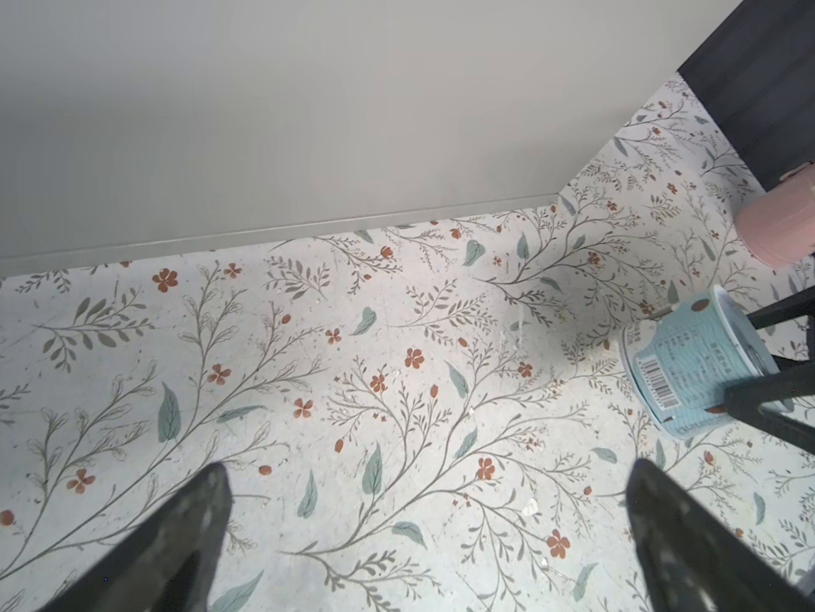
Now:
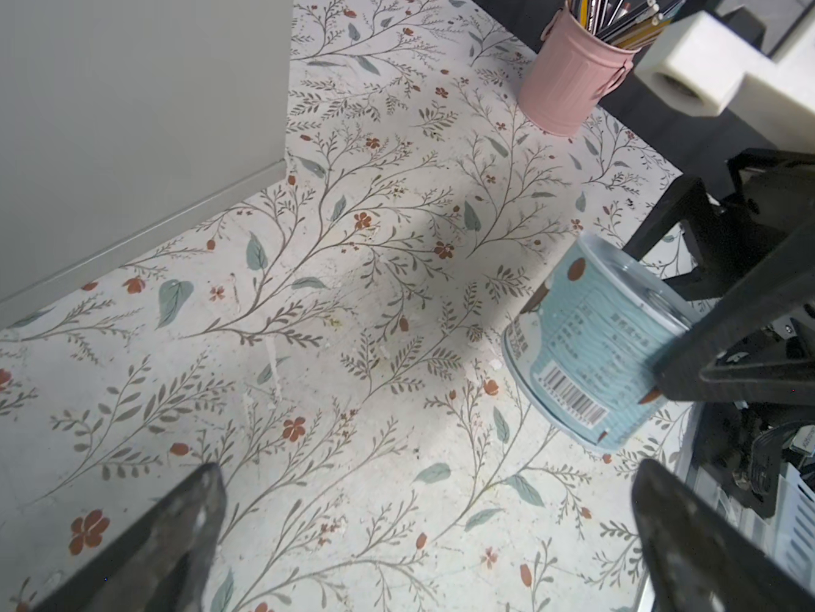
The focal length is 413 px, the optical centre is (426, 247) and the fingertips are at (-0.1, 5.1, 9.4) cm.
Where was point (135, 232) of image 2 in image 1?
[463, 203]
